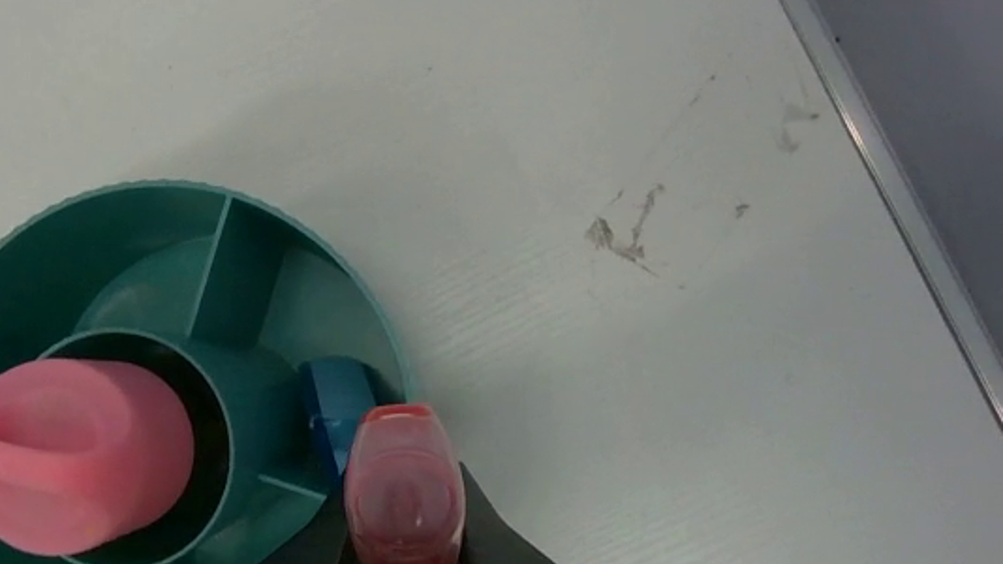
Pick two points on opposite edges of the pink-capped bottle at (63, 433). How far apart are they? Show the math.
Physical size ≈ 4.1 cm
Opposite edges: (32, 361), (110, 540)
Size in the image = √((110 - 32)² + (540 - 361)²) = 195 px
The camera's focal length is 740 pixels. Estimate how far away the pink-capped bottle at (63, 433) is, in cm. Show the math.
Distance = focal length × physical size / size in the image = 740 × 4.1 / 195 = 15.6 cm
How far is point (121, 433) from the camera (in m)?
0.151
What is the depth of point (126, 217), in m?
0.233
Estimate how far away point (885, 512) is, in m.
0.288
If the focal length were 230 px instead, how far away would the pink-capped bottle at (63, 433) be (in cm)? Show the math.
Distance = focal length × physical size / size in the image = 230 × 4.1 / 195 = 4.8 cm
